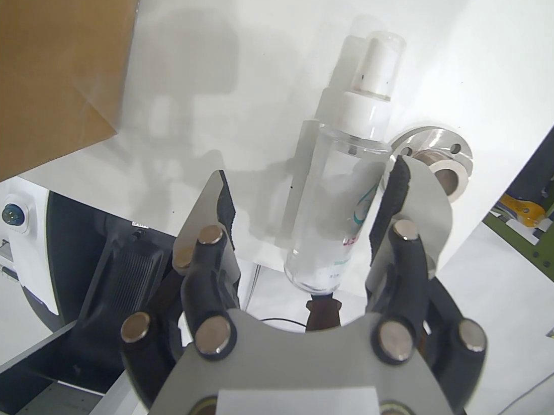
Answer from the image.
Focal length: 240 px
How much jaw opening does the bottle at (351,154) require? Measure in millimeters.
37
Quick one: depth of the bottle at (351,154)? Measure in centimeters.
11.3
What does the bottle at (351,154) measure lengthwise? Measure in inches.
6.0
